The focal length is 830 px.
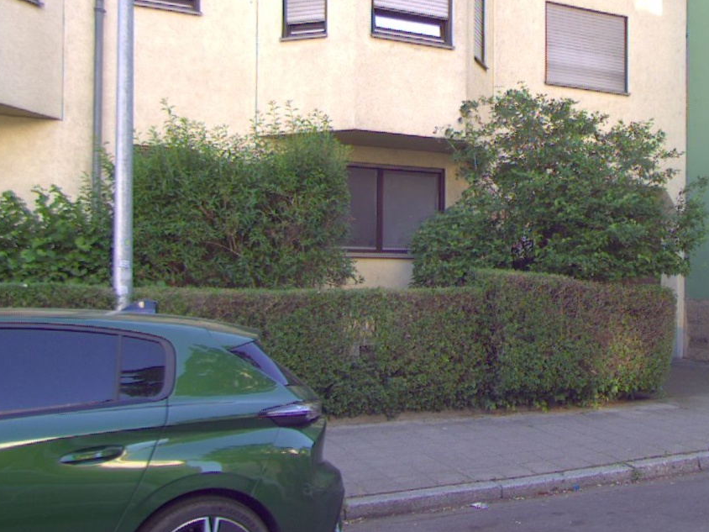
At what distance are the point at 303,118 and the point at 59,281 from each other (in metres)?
4.44

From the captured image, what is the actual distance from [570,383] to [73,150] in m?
6.50

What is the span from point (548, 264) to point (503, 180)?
1.31 metres

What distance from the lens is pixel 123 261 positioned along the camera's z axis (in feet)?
28.7

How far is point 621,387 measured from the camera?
381 inches

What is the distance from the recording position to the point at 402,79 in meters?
10.9

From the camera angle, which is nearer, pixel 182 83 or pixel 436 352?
pixel 436 352

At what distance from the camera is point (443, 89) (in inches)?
440

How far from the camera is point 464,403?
902 centimetres

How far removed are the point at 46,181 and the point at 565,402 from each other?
6.62 meters

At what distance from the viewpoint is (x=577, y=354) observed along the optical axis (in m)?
9.10

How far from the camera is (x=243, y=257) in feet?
29.7

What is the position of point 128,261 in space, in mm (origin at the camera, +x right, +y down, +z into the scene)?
(-2239, -43, 8695)

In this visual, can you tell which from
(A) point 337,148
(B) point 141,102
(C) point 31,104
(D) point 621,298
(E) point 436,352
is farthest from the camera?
(A) point 337,148

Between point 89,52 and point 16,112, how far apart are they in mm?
1067

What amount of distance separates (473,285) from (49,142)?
5363 mm

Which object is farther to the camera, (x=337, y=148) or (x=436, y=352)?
(x=337, y=148)

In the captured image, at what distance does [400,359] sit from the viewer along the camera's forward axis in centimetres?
869

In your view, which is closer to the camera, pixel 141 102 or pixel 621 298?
pixel 621 298

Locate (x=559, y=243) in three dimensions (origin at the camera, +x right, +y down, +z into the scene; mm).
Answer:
(2432, -252, 9543)

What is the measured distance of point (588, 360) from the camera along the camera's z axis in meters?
9.10

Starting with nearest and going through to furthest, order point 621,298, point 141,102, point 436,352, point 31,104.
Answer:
point 436,352, point 621,298, point 31,104, point 141,102

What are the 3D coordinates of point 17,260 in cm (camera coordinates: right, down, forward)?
(-316, -5, 829)
